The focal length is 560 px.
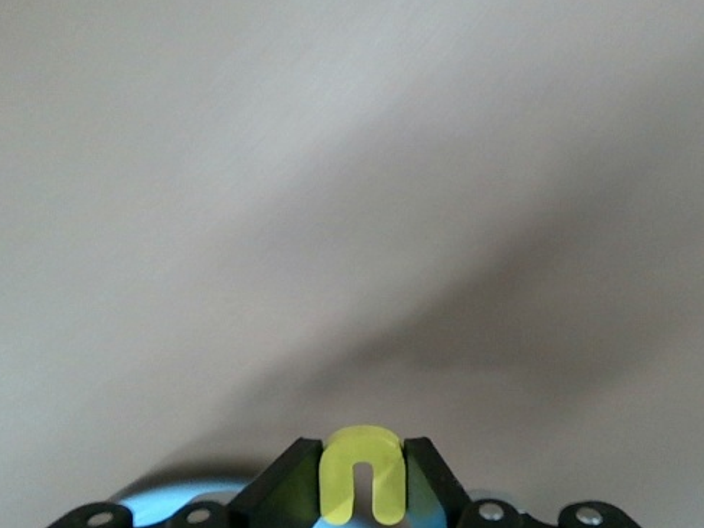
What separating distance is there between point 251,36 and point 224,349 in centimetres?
12.5

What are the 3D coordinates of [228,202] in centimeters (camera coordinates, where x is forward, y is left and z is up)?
(22.5, 4.8, 2.4)

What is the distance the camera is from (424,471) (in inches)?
5.30

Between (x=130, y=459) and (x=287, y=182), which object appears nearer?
(x=287, y=182)

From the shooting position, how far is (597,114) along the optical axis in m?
0.203

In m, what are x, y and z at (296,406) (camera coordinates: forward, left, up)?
(0.243, 0.023, -0.061)

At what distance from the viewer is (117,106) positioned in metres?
0.221

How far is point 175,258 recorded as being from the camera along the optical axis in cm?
23.3

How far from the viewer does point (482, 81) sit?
8.05 inches

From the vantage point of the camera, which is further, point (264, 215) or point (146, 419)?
point (146, 419)

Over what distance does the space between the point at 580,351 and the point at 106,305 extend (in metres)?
0.198

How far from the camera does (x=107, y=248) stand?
0.235 meters

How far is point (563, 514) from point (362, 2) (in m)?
0.178

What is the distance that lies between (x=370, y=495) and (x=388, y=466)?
10.2cm

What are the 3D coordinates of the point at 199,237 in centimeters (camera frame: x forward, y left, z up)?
(23.0, 6.1, 1.1)

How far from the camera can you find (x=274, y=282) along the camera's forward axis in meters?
0.231

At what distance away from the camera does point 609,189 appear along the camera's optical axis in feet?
0.684

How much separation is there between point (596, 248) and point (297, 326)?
125mm

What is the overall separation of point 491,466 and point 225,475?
11.7cm

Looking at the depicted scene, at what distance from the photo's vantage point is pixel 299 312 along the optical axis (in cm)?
23.3

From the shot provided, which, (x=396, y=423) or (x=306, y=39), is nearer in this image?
(x=306, y=39)
